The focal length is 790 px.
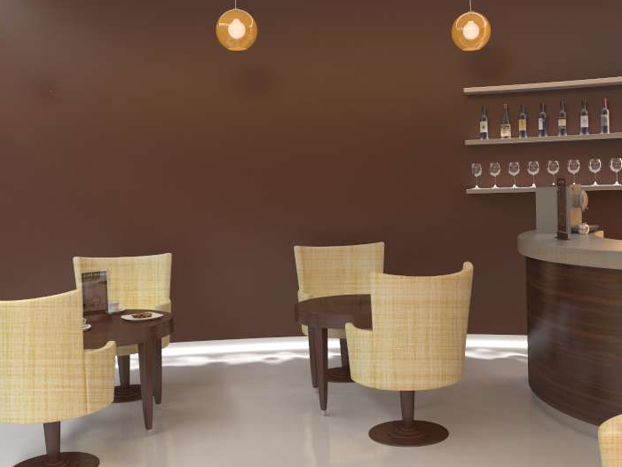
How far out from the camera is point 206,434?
4.86 meters

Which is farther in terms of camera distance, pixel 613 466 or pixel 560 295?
pixel 560 295

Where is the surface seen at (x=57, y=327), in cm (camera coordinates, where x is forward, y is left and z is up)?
(399, 127, -47)

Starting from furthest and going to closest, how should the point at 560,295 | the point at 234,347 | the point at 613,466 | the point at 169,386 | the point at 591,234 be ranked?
the point at 234,347 > the point at 169,386 > the point at 591,234 > the point at 560,295 > the point at 613,466

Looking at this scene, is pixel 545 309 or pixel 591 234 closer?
pixel 545 309

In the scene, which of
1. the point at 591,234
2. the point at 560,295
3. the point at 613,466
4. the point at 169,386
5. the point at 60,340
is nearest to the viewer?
the point at 613,466

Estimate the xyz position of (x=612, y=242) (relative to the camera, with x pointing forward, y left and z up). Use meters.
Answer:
(4.65, -1.80, -0.06)

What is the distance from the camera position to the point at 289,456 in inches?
174

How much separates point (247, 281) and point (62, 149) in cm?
201

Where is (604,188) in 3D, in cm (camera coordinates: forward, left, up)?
(634, -239, 36)

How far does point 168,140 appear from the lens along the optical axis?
7099mm

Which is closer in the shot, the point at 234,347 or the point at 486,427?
the point at 486,427

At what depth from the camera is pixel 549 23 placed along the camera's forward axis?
6.66 metres

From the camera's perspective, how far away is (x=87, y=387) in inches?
163

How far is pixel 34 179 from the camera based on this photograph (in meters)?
6.97

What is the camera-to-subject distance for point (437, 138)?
276 inches

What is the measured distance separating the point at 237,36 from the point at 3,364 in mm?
2771

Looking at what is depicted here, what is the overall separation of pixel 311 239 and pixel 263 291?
0.65m

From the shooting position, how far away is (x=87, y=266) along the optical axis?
602cm

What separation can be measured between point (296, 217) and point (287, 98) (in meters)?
1.08

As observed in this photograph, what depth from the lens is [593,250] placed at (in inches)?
170

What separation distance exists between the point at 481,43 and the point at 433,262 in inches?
81.8

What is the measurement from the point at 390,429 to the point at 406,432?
13 cm
